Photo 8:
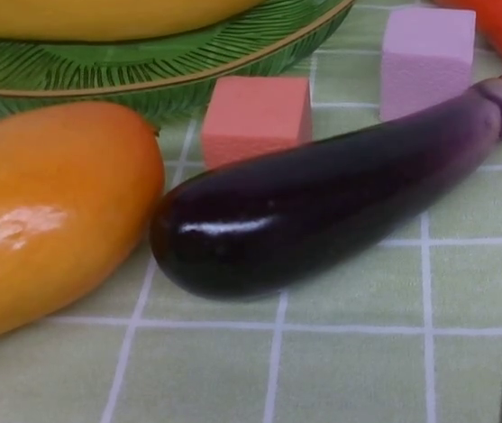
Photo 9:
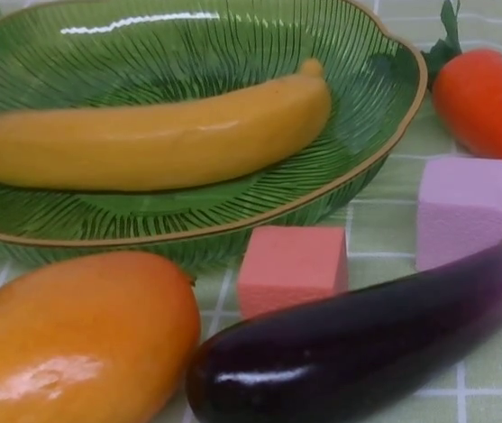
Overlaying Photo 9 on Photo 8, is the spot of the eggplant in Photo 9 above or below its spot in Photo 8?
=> below
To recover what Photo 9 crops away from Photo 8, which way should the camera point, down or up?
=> down
